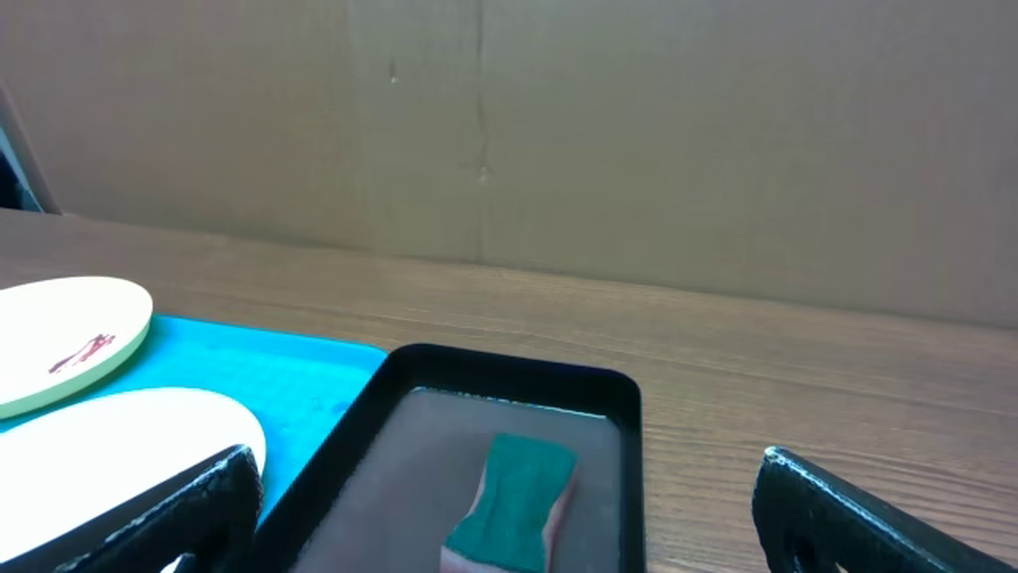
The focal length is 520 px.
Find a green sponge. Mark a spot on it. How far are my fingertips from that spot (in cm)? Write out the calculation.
Where the fingertips would meet: pixel (503, 474), depth ≈ 9.5 cm
Green sponge: pixel (500, 538), depth ≈ 25.9 cm
Forward = object depth - fingertip depth = 25.9 - 9.5 = 16.4 cm
Right of the fingertips ≈ -0.2 cm
Down from the fingertips ≈ 9.3 cm
Distance = √(forward² + right² + down²) = √(16.4² + (-0.2)² + 9.3²) = 18.9 cm
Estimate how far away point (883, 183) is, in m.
0.500
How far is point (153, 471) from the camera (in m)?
0.321
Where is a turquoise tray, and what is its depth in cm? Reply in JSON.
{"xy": [295, 376], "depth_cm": 42.6}
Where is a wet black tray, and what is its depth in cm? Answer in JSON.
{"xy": [447, 373], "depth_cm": 40.6}
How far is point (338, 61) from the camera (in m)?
0.580
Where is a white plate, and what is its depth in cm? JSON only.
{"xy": [75, 319], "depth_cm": 46.7}
